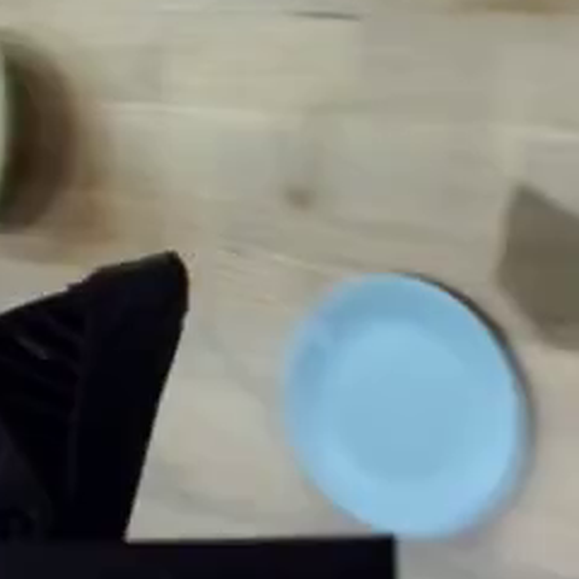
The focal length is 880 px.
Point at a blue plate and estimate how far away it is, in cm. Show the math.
Location: (404, 401)
Endpoints: (407, 273), (407, 536)
Apparent size = 536 - 273 = 263 px
Real size ~ 11.7 cm
Depth = focal length * real size / apparent size = 880 * 11.7 / 263 = 39.1 cm
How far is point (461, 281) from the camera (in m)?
0.383
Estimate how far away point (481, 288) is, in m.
0.379
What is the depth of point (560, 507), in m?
0.369
